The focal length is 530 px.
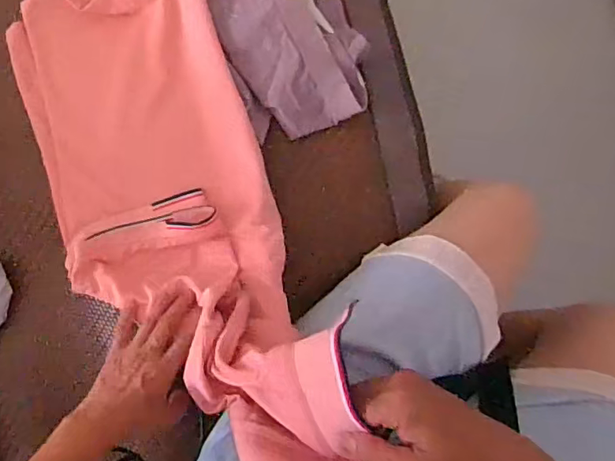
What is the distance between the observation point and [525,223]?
1.628 metres

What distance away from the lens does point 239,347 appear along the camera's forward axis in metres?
0.462

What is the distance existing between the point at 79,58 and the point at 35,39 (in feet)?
0.187

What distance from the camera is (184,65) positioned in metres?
0.574

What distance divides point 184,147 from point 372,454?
0.366m

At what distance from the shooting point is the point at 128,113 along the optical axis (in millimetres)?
575

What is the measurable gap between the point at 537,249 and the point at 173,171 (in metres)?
1.205

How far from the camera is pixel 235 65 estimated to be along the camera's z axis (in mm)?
579

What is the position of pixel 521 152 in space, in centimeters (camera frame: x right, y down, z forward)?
(54.7, -20.7, 156.0)

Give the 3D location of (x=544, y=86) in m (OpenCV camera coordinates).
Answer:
(0.571, -0.362, 1.484)

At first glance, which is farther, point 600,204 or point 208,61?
point 600,204

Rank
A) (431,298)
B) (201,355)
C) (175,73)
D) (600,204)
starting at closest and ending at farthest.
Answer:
1. (201,355)
2. (431,298)
3. (175,73)
4. (600,204)

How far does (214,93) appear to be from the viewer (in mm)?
567

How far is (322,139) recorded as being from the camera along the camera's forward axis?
60.1 centimetres

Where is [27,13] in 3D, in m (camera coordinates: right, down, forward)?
(-0.326, -0.253, 0.564)

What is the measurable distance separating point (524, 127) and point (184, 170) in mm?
1220

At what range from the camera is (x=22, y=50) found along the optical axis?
563 mm

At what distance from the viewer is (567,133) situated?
1.415m

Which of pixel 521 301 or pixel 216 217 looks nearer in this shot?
pixel 216 217

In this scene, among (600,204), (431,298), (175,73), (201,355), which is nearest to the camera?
(201,355)

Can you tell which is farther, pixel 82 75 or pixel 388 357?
pixel 82 75

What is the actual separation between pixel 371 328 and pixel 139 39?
400 millimetres

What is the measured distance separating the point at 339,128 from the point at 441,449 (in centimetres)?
35.1
